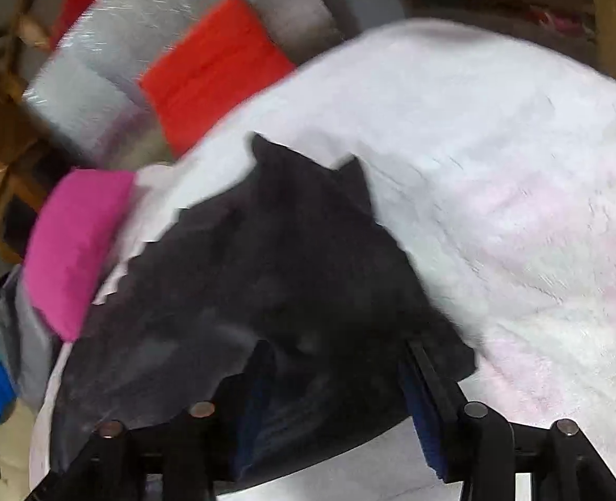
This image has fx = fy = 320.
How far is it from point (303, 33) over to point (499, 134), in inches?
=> The distance is about 32.4 inches.
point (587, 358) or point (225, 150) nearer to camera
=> Point (587, 358) is in front.
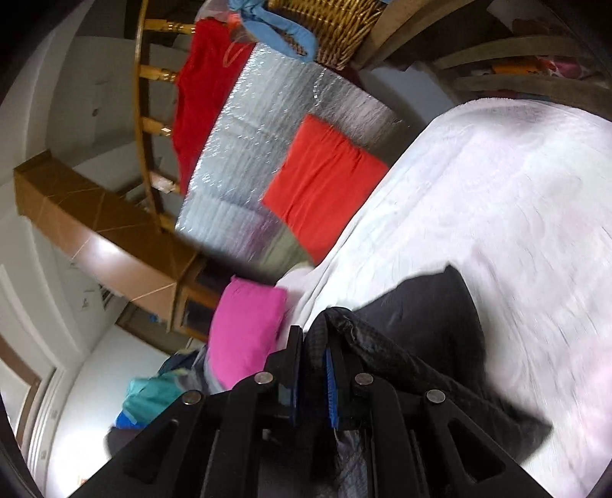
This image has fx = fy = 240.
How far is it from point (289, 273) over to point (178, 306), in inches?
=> The distance is about 26.9 inches.
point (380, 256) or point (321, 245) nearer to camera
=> Point (380, 256) is in front.
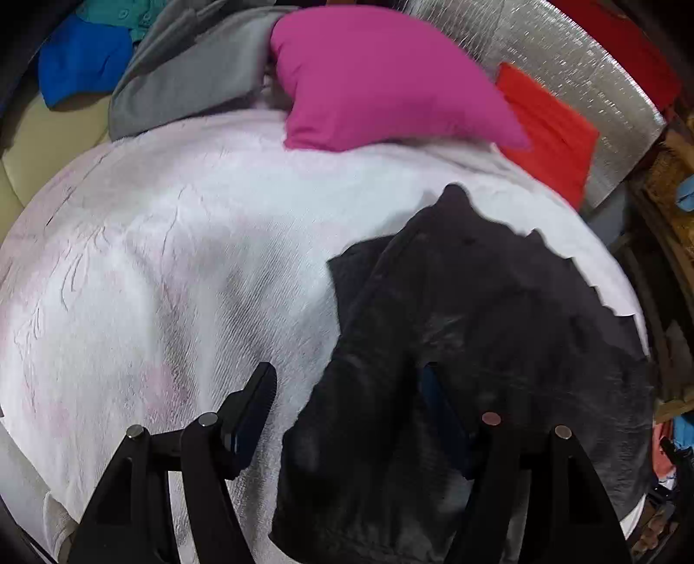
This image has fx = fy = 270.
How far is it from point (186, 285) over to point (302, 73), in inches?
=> The distance is about 12.0 inches.
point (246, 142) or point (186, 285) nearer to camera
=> Point (186, 285) is in front.
